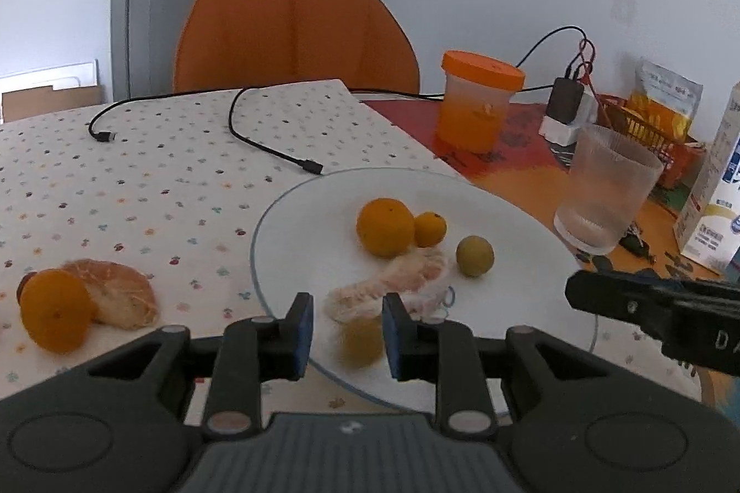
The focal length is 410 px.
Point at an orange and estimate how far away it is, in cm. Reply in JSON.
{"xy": [386, 223], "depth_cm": 26.8}
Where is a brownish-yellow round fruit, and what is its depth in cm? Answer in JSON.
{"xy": [429, 223], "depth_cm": 28.8}
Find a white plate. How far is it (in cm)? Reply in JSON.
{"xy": [306, 246], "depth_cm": 25.6}
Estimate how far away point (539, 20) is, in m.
0.827
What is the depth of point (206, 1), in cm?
62.8
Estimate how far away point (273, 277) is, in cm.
21.0
